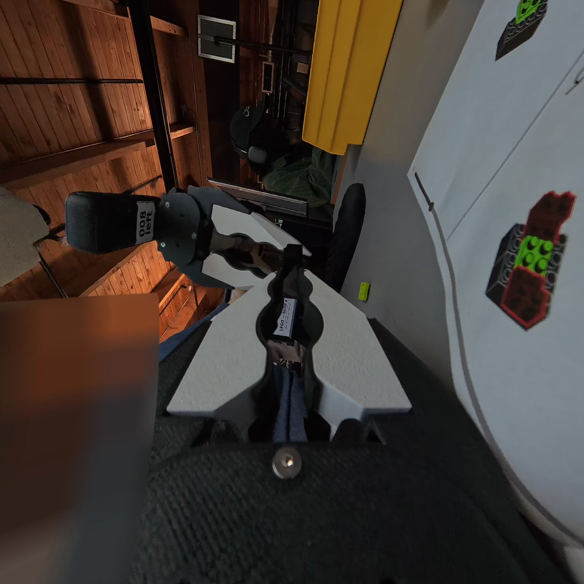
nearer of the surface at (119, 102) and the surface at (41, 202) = surface at (41, 202)
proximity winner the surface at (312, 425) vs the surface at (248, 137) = surface at (312, 425)
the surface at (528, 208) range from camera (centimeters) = 6.8
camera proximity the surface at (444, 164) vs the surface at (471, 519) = surface at (471, 519)
